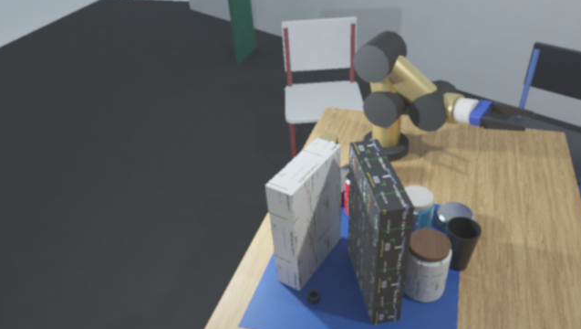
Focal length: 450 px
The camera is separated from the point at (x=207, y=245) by 238.0 centimetres.
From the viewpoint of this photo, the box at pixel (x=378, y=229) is 73.3 centimetres away.
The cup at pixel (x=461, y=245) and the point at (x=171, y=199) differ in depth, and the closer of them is the cup at pixel (x=461, y=245).
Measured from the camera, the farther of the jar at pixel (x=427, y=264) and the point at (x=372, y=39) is the point at (x=372, y=39).
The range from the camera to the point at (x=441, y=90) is 119.8 centimetres.
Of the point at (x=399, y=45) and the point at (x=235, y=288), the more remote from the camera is the point at (x=399, y=45).
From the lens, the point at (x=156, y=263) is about 230.2 centimetres away.
